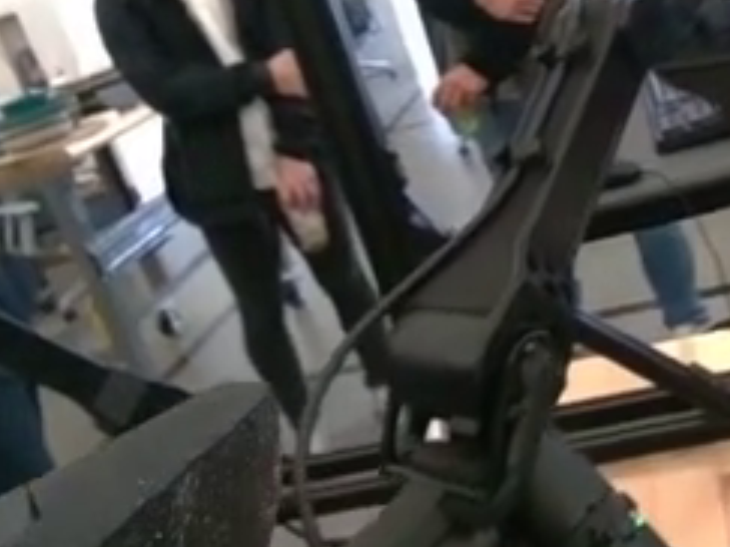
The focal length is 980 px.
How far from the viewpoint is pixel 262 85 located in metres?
2.346

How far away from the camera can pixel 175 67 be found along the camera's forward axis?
2384 mm

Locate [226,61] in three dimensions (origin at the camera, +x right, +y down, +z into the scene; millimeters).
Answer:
(-318, -507, 2374)

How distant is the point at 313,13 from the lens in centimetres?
68.0

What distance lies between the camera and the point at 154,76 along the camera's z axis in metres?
2.376

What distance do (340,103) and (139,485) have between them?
630mm

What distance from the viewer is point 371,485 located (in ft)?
2.786

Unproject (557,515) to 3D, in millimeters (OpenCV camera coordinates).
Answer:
(87, 107, 429)

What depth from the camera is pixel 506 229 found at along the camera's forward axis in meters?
0.439

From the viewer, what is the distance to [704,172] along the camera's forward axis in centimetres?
110.9

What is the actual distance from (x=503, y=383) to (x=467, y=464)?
0.039m

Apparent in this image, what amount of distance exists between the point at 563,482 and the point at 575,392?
17.80 inches

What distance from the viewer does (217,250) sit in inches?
101.68

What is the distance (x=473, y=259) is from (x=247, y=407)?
35.0 cm

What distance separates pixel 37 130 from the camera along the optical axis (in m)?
3.066

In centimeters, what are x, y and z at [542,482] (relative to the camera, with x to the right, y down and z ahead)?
(8.1, 9.4, 43.5)
